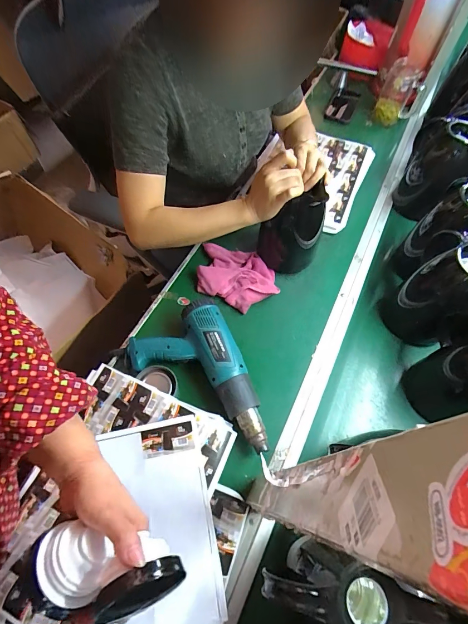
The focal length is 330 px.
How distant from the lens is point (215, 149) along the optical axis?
65.7 centimetres

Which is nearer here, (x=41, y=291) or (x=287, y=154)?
(x=287, y=154)

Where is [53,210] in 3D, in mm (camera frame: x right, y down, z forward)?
(-643, -363, 1168)

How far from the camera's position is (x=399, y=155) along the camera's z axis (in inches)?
39.24

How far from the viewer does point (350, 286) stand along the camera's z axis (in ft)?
2.336

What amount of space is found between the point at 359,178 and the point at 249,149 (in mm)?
329

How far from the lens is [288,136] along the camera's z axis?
0.845m

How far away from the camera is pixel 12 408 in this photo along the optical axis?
0.321 meters

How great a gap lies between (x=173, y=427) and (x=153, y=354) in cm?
14.1

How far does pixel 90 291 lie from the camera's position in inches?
51.31

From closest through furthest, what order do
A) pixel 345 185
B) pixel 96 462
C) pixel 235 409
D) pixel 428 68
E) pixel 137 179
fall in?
pixel 96 462, pixel 235 409, pixel 137 179, pixel 345 185, pixel 428 68

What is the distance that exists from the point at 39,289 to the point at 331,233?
3.720 feet

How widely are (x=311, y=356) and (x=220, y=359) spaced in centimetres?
19.4

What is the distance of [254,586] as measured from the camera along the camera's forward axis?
0.464 meters

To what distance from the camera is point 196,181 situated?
0.751 m

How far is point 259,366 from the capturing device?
63.8 centimetres

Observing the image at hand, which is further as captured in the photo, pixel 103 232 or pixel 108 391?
pixel 103 232

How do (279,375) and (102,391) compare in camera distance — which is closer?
(102,391)

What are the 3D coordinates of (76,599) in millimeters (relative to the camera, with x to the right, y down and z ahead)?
(-138, 251, 285)

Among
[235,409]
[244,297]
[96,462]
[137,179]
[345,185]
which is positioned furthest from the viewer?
[345,185]

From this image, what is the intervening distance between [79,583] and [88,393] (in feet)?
0.555

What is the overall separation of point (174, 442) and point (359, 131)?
3.475 feet

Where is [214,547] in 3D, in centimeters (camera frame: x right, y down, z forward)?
(-2.7, 32.5, 45.2)
